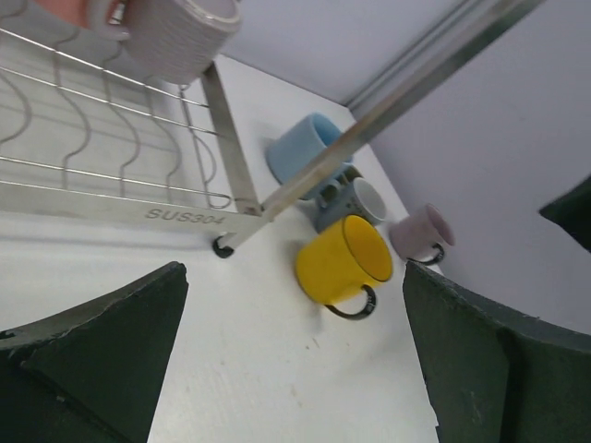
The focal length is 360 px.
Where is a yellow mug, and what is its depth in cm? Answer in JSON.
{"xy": [347, 260], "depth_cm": 38.4}
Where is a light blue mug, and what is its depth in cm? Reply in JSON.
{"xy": [290, 152], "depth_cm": 49.3}
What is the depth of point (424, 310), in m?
0.125
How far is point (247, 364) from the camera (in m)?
0.324
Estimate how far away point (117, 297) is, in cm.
10.2
